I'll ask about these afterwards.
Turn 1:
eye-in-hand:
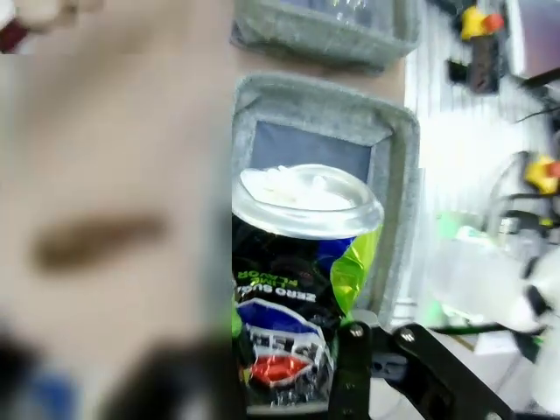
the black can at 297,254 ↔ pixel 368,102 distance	0.296 m
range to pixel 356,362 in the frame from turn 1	0.089 m
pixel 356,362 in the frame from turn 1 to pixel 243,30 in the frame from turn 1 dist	0.382 m
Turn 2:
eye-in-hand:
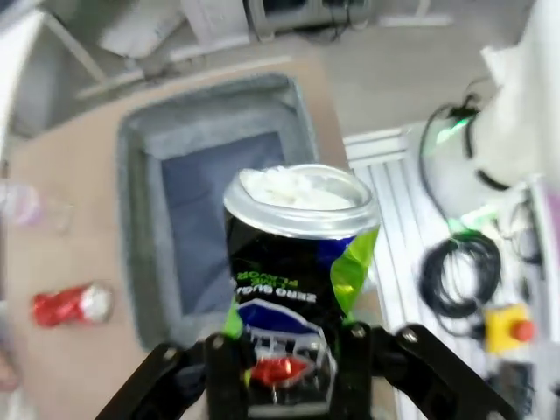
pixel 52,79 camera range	1.554 m
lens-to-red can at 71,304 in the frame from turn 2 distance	0.337 m
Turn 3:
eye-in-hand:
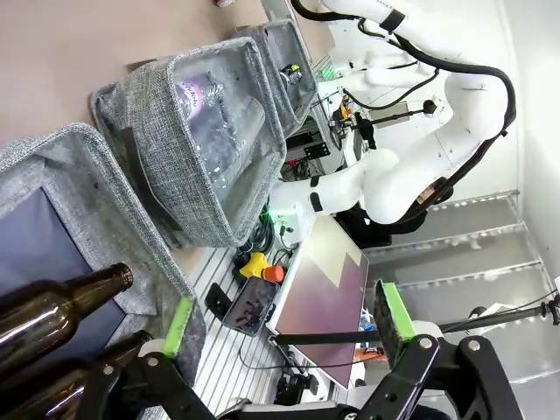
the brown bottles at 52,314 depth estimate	0.192 m
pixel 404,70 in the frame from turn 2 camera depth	1.433 m
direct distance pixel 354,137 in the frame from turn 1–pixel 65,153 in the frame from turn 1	0.397 m
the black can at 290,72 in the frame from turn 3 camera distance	0.768 m
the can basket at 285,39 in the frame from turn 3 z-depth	0.768 m
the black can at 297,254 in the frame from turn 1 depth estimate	0.101 m
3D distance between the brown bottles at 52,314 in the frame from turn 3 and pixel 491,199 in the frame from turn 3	4.397 m
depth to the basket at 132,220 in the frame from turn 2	0.334 m
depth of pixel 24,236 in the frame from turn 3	0.206 m
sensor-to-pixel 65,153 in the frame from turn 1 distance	0.364 m
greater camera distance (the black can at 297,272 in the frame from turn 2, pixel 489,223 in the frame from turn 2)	pixel 489,223 in the frame from turn 2
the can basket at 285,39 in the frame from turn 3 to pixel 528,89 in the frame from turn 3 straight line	3.161 m
